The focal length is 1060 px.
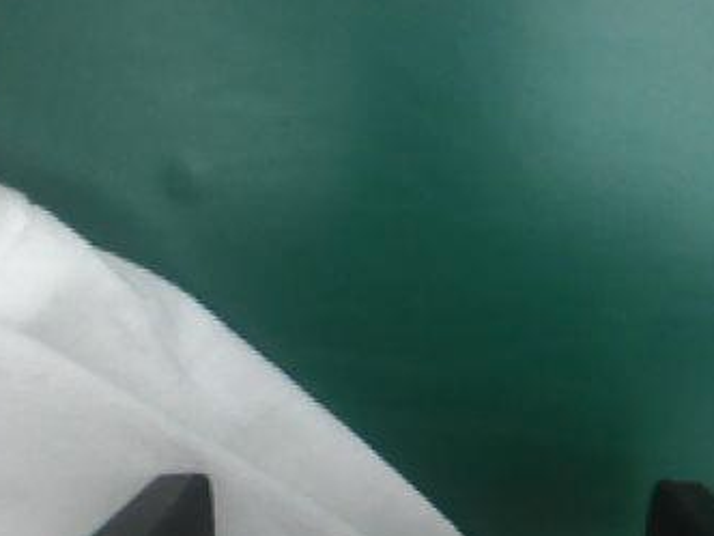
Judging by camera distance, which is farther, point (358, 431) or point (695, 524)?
point (358, 431)

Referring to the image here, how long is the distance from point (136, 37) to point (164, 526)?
5.6 cm

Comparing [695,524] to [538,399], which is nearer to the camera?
[695,524]

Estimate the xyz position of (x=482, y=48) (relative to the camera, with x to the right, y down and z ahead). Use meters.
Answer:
(0.015, -0.025, 0.122)

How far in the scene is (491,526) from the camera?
5.41 inches

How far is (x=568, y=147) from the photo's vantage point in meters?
0.125

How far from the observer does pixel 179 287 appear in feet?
0.431

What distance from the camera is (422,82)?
0.123m

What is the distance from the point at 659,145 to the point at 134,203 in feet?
0.206

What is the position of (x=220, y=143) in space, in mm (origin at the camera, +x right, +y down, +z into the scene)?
(-16, -15, 127)

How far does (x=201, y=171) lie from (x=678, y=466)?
7.0cm

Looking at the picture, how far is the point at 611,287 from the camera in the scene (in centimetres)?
12.8

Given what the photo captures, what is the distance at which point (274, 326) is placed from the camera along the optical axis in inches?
5.19

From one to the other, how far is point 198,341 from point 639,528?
0.202 feet

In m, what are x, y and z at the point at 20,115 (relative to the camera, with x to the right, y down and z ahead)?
(-0.039, -0.018, 0.127)

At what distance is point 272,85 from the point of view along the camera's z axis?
4.91 inches

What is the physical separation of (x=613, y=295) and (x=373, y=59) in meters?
0.041

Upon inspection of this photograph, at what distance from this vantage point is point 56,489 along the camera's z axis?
12.6 centimetres

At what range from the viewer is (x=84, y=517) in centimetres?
12.7
